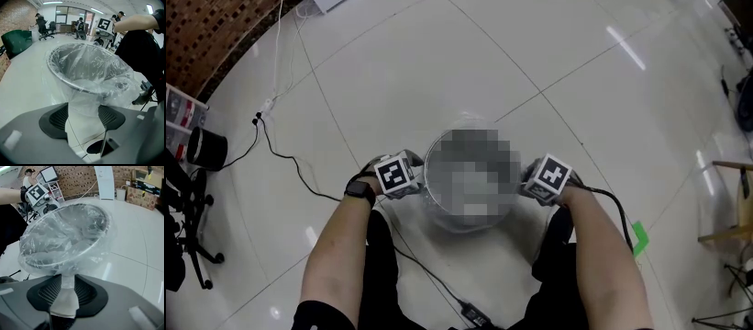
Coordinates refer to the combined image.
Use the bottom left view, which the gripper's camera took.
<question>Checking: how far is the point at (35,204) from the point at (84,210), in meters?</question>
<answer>0.208 meters</answer>
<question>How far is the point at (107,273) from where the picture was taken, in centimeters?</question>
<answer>31.2 centimeters</answer>
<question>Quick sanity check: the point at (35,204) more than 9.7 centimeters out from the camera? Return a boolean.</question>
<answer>true</answer>
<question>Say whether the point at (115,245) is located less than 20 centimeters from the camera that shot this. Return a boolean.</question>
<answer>false</answer>
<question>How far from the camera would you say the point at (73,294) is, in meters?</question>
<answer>0.267 meters</answer>
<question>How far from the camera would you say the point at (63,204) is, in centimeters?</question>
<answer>130.7 centimeters</answer>
